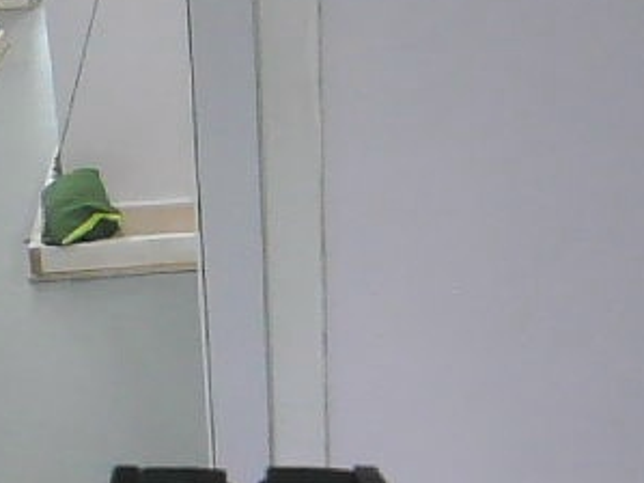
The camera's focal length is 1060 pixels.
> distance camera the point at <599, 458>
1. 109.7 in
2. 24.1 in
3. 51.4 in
2.
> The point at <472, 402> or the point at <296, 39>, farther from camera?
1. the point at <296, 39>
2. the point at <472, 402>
2.
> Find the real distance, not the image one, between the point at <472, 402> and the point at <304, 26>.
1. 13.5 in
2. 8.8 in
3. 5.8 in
2.
